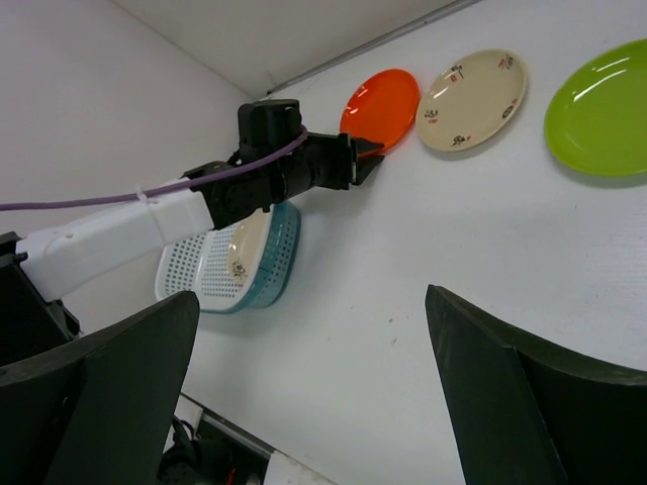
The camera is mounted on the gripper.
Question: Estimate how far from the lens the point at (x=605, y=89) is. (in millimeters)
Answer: 407

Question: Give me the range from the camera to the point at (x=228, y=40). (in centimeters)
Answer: 84.9

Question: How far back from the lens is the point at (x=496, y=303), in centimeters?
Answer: 41.6

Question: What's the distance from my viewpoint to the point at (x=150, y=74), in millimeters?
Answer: 864

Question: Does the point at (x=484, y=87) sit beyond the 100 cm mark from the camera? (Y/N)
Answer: N

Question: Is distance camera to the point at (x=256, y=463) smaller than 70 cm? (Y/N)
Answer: Y

